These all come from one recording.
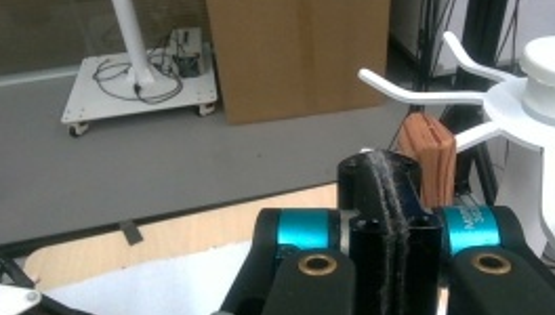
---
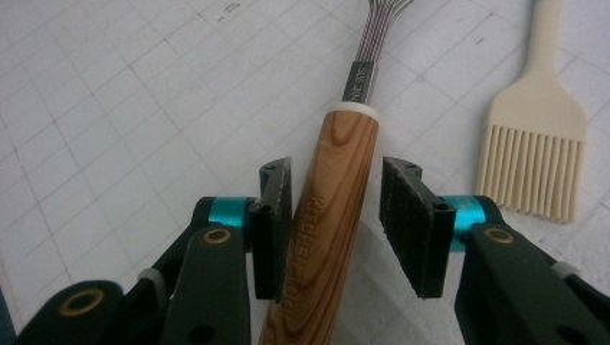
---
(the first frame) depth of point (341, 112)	206 centimetres
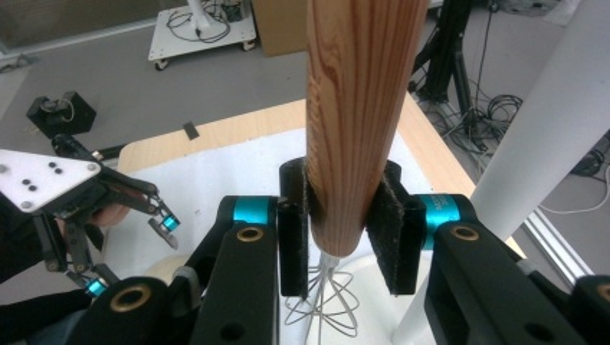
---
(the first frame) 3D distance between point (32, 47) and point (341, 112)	163 centimetres
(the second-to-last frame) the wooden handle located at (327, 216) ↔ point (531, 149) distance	8 centimetres
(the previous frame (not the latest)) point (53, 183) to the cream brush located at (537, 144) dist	21 centimetres
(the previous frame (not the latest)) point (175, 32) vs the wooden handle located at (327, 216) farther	Point (175, 32)
